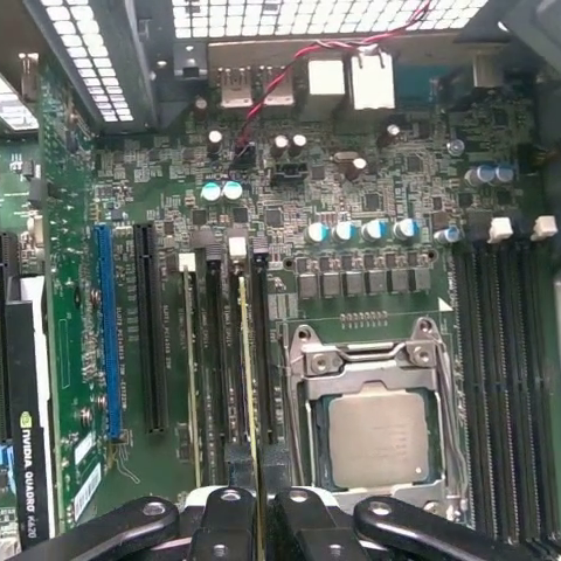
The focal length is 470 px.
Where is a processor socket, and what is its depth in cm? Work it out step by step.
Location: (379, 438)
Opposite edges: (288, 427), (456, 418)
Apparent size = √((456 - 288)² + (427 - 418)²) = 168 px
Real size ≈ 7.5 cm
Depth = focal length × real size / apparent size = 470 × 7.5 / 168 = 21.0 cm
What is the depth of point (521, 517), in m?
0.21
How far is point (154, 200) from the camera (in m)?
0.21
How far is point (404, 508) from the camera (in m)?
0.10
